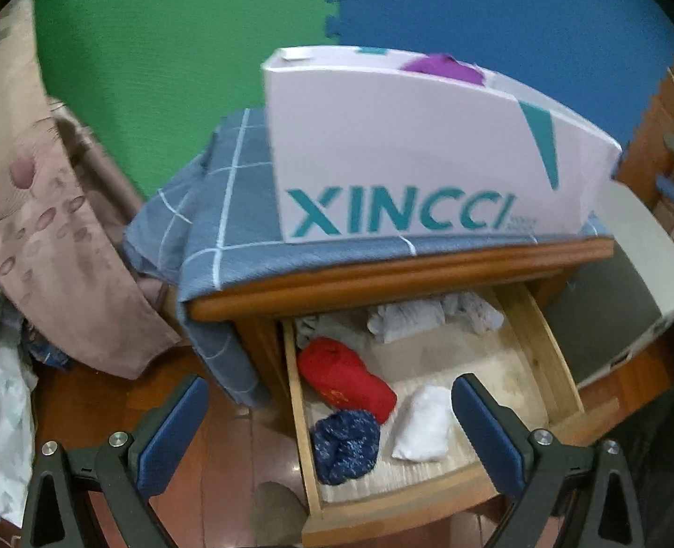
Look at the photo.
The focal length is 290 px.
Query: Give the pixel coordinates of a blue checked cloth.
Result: (220, 217)
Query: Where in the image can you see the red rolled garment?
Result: (347, 379)
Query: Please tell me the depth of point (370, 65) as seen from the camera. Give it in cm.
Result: 28.3cm
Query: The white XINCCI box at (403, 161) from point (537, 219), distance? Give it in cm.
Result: 14.1cm
